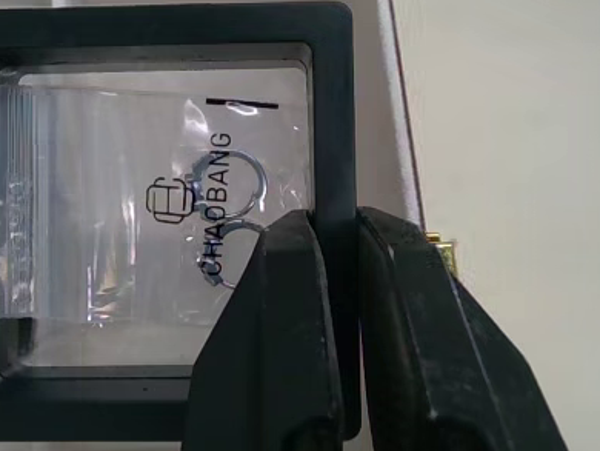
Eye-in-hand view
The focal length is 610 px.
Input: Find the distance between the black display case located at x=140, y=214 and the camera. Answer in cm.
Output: The camera is 10.7 cm from the black display case located at x=140, y=214.
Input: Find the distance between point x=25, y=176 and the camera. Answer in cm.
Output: The camera is 10.4 cm from point x=25, y=176.
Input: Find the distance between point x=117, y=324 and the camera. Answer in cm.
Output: The camera is 10.7 cm from point x=117, y=324.
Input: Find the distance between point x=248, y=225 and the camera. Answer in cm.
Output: The camera is 10.7 cm from point x=248, y=225.
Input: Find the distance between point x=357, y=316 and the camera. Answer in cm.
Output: The camera is 9.5 cm from point x=357, y=316.
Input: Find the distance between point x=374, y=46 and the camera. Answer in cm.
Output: The camera is 14.1 cm from point x=374, y=46.
